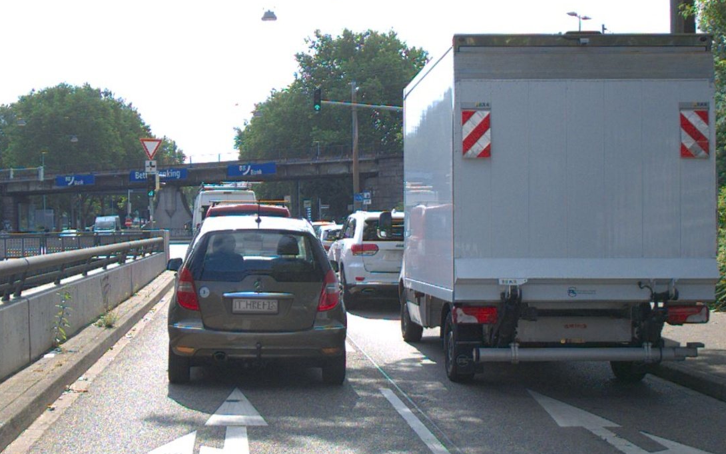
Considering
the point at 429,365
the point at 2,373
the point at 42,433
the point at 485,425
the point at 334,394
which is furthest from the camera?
the point at 429,365

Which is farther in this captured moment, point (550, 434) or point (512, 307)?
point (512, 307)

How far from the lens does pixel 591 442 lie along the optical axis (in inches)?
312

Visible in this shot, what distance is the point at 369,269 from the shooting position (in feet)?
63.9

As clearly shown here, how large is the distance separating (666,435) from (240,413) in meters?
3.29

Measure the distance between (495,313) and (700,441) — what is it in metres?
2.27

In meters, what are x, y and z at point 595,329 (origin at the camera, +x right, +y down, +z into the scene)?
(2.17, 0.92, 10.35)

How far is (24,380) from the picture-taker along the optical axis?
9299 mm

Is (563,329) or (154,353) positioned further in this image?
(154,353)

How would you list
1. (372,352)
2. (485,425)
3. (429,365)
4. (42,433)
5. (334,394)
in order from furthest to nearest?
1. (372,352)
2. (429,365)
3. (334,394)
4. (485,425)
5. (42,433)

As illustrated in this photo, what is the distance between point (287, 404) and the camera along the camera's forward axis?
9170mm

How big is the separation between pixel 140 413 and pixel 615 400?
4.21 m

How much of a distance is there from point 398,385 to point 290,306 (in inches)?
54.3

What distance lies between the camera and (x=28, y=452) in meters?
7.12

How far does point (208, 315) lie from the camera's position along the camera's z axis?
33.1 feet

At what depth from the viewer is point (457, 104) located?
9901 millimetres

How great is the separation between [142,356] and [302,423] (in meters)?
4.38

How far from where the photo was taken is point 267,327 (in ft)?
33.2

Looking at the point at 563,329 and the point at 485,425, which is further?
the point at 563,329

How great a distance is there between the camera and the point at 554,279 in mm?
9904

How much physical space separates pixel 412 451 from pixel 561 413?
2203mm

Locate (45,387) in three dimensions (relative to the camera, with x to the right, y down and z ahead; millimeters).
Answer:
(-2664, 1288, 8857)

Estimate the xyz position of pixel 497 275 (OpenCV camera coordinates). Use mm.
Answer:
(1189, 413, 9754)
